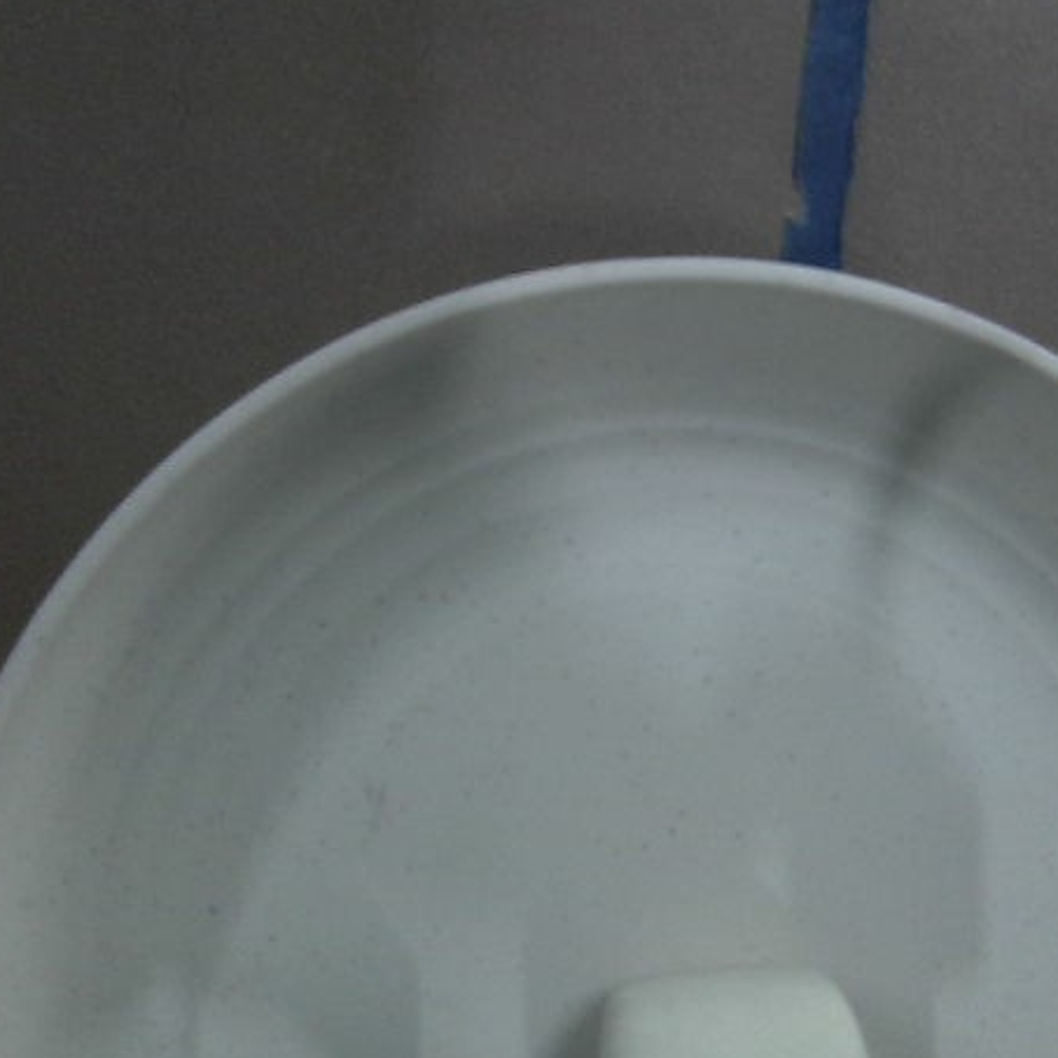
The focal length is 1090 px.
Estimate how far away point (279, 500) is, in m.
0.158
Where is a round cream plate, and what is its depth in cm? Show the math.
Pixel: (596, 575)
Edge pixels: (650, 260), (650, 977)
Apparent span = 977 - 260 = 717 px
True span ~ 10.9 cm
Distance = focal length * true span / apparent span = 1090 * 10.9 / 717 = 16.6 cm
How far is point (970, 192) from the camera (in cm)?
17.4
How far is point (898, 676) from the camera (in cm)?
17.3
